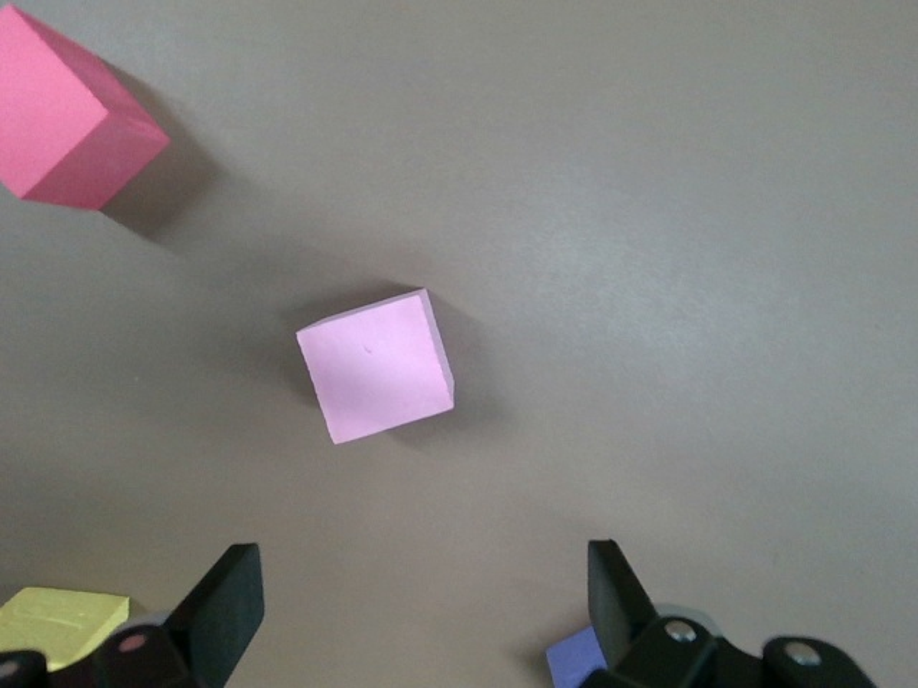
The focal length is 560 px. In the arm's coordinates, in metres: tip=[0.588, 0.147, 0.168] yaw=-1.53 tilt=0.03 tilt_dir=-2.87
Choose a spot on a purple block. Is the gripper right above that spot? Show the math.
Purple block: at (575, 658)
Going straight down, the gripper lands at: (439, 402)
Offset right in the picture ≈ 0.082 m
Offset up in the picture ≈ -0.159 m
Picture right, in the arm's axes = (cos(yaw), sin(yaw)) = (cos(-1.53), sin(-1.53)) = (0.041, -0.999)
Picture up, in the arm's axes = (-sin(yaw), cos(yaw)) = (0.999, 0.041)
Move = offset right × picture right + offset up × picture up = 0.082 × (0.041, -0.999) + (-0.159) × (0.999, 0.041) = (-0.155, -0.088) m
Goal = tip + move = (0.588, 0.147) + (-0.155, -0.088) = (0.433, 0.059) m
Distance to move = √((-0.155)² + (-0.088)²) = 0.178 m
Lined up (within 0.02 m)? 0.178 ≥ 0.02, so no
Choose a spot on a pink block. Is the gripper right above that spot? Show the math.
Pink block: at (377, 364)
Going straight down, the gripper lands at: (439, 402)
Offset right in the picture ≈ -0.028 m
Offset up in the picture ≈ 0.035 m
Picture right, in the arm's axes = (cos(yaw), sin(yaw)) = (cos(-1.53), sin(-1.53)) = (0.041, -0.999)
Picture up, in the arm's axes = (-sin(yaw), cos(yaw)) = (0.999, 0.041)
Move = offset right × picture right + offset up × picture up = -0.028 × (0.041, -0.999) + 0.035 × (0.999, 0.041) = (0.034, 0.029) m
Goal = tip + move = (0.588, 0.147) + (0.034, 0.029) = (0.622, 0.176) m
Distance to move = √(0.034² + 0.029²) = 0.045 m
Lined up (within 0.02 m)? 0.045 ≥ 0.02, so no
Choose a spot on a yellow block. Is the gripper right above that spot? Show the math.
Yellow block: at (62, 624)
Going straight down, the gripper lands at: (439, 402)
Offset right in the picture ≈ -0.219 m
Offset up in the picture ≈ -0.119 m
Picture right, in the arm's axes = (cos(yaw), sin(yaw)) = (cos(-1.53), sin(-1.53)) = (0.041, -0.999)
Picture up, in the arm's axes = (-sin(yaw), cos(yaw)) = (0.999, 0.041)
Move = offset right × picture right + offset up × picture up = -0.219 × (0.041, -0.999) + (-0.119) × (0.999, 0.041) = (-0.128, 0.214) m
Goal = tip + move = (0.588, 0.147) + (-0.128, 0.214) = (0.460, 0.361) m
Distance to move = √((-0.128)² + 0.214²) = 0.249 m
Lined up (within 0.02 m)? 0.249 ≥ 0.02, so no
